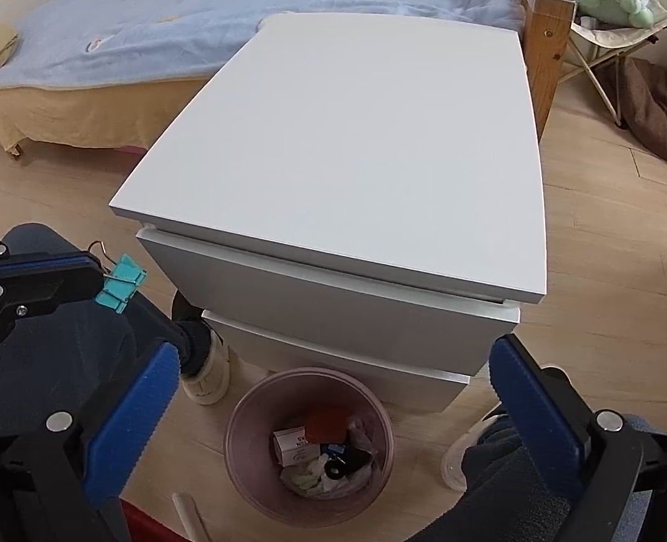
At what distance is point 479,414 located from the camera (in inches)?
24.32

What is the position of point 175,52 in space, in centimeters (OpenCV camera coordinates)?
(-31.1, -42.0, 61.5)

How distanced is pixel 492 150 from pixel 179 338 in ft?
1.549

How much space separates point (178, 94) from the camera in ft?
2.226

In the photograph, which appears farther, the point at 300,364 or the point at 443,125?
the point at 300,364

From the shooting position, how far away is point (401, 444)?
611 mm

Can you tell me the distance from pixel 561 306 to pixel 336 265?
2.128 ft

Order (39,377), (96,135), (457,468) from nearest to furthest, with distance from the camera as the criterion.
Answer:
(39,377) < (457,468) < (96,135)

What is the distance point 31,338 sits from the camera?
0.737 feet

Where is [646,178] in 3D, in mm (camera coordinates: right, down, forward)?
(933, -248, 835)

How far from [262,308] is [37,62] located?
1132 millimetres

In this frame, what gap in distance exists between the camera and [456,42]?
37.9cm

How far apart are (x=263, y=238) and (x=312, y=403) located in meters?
0.396

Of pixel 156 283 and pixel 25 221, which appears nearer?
pixel 156 283

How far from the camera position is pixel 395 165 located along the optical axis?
0.280 m

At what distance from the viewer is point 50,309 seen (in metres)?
0.123

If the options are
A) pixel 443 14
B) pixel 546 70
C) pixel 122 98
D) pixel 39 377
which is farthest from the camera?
pixel 122 98

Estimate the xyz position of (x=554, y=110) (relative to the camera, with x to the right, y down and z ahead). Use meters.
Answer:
(0.720, -0.501, 1.011)

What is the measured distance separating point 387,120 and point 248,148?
4.78 inches

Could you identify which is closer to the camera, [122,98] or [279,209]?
[279,209]

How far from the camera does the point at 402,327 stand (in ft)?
1.046

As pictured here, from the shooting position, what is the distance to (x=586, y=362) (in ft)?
2.062

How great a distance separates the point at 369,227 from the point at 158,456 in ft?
2.127
